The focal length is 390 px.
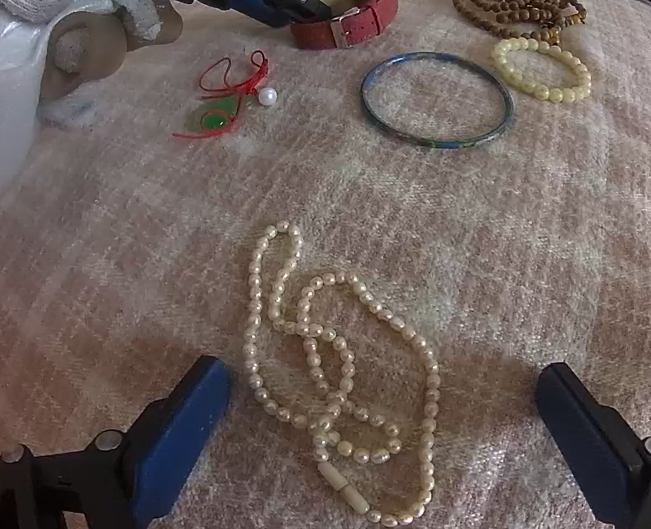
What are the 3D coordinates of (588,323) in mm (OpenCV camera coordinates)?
(86, 21, 106)

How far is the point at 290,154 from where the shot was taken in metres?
0.157

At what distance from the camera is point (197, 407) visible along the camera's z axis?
0.092m

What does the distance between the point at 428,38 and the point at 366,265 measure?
15.1 centimetres

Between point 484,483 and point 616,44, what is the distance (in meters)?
0.287

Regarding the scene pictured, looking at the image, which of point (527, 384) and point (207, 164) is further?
point (207, 164)

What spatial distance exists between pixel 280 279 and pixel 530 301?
3.25 inches

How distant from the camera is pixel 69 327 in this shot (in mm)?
131

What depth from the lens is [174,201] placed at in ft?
0.502

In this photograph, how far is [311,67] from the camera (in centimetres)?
18.7

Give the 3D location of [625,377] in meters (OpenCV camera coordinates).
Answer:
(0.096, 0.039, 0.095)

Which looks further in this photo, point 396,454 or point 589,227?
point 589,227

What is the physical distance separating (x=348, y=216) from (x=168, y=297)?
0.071 meters

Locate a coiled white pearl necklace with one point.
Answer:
(341,373)

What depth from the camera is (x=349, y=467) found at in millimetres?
100

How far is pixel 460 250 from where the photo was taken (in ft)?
0.413

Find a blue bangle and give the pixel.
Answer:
[436, 102]

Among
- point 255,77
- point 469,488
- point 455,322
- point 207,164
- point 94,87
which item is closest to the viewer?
point 469,488

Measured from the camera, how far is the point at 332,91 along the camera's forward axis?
17.4 cm

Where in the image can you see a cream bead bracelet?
(540, 70)
